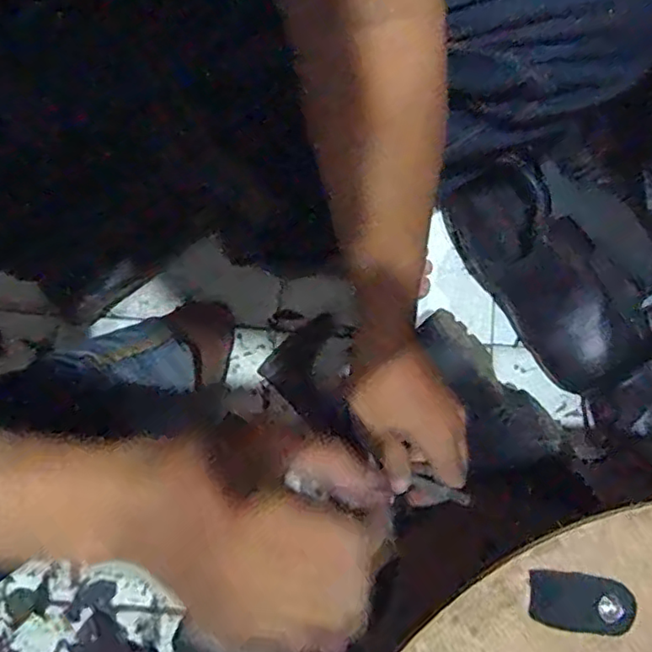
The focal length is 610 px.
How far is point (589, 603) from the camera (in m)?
0.328
